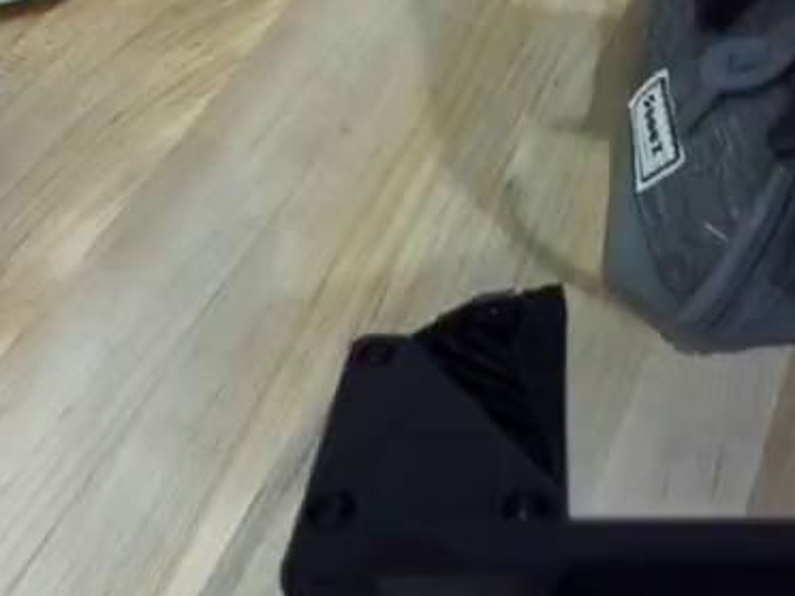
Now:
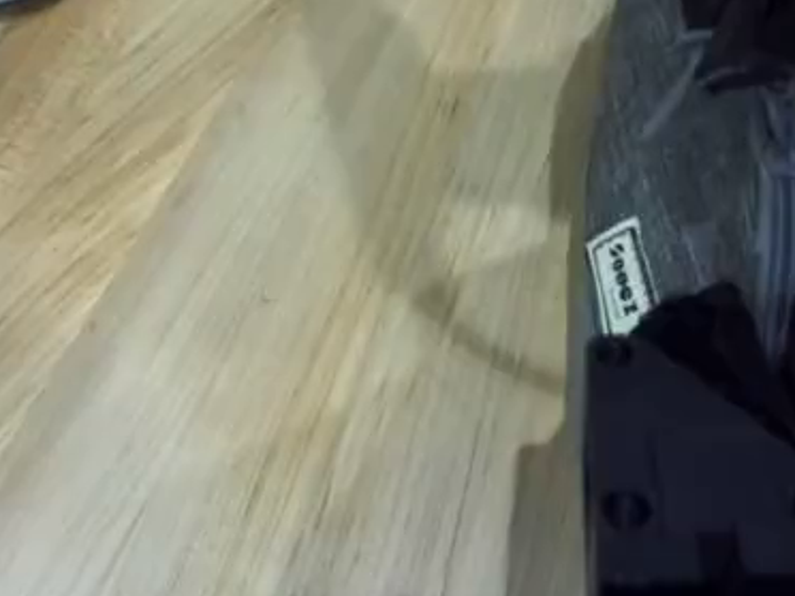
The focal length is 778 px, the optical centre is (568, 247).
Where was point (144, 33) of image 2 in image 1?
out of view
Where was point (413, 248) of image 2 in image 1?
[480, 103]
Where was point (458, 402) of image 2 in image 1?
[506, 236]
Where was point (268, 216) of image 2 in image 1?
[354, 61]
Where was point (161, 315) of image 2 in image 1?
[254, 130]
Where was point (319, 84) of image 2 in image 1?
out of view
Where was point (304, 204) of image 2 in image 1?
[387, 54]
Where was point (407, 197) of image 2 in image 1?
[479, 60]
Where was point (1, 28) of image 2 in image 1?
out of view
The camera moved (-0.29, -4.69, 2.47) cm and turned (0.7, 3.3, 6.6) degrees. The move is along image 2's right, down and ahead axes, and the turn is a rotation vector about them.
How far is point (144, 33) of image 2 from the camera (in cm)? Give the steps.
Same point in image 1: out of view, so can't triangulate
Depth ~ 30.4 cm
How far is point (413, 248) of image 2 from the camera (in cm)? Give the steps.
Same point in image 1: (480, 103)
Lens distortion: small
With the camera's turn undone = (480, 103) rotated by (-0.7, -3.3, -6.6) degrees = (419, 125)
Disparity in y = 125 - 248 = -123 px
Pixels from centre = 125 - 247 = -122 px
Depth = (focal length * move down - pixels from centre * move ahead) / disparity = (778 * (-4.69) - (-122) * 2.47) / (-123) = (-3648.82 - (-301.34)) / (-123) = -3347.48 / (-123) = 27.2 cm
